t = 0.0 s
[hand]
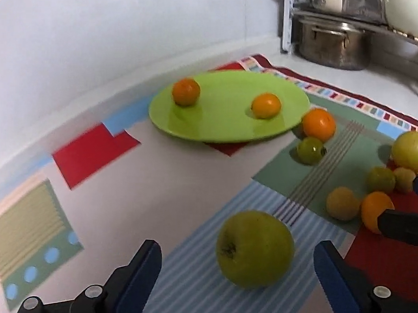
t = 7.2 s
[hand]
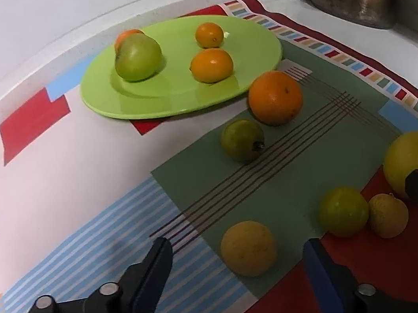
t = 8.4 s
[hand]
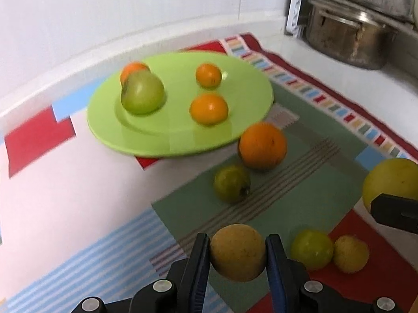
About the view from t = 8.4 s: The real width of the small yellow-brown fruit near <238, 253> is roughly 2.6cm.
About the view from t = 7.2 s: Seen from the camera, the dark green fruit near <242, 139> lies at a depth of 15.0cm.
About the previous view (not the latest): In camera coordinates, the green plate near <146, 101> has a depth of 18.9cm.
